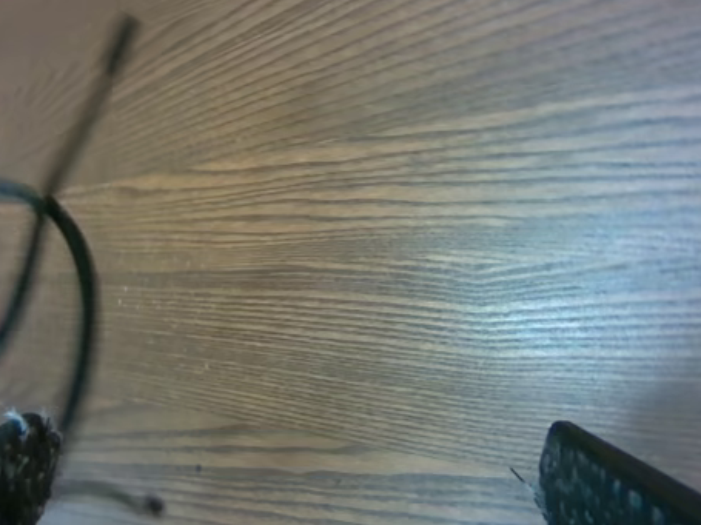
[request] How far back from the lens is the point at (382,354) in mm?
[reply] 255 millimeters.
[request] What distance separates the point at (633,217) from the camera in mm?
[reply] Somewhere near 213 millimeters.
[request] Tell me if the point at (150,504) is farther away than the point at (663,384). Return a boolean.
[reply] True
[request] Depth estimate for the point at (526,336), please. I need it in mm.
[reply] It's 225 millimeters away.
[request] So how far is the point at (640,13) from the point at (663,384) in mm?
[reply] ~153 millimeters
